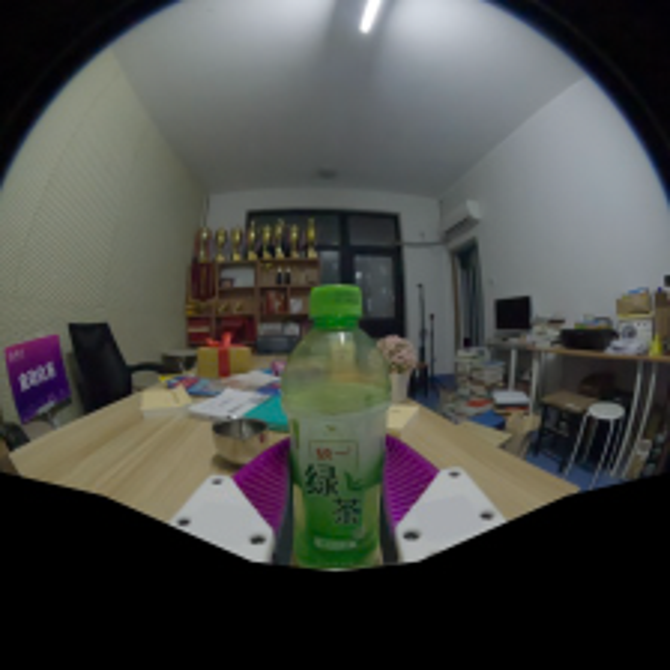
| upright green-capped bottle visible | Yes |
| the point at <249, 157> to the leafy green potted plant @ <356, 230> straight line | Leafy green potted plant not visible |
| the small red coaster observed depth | Not found |
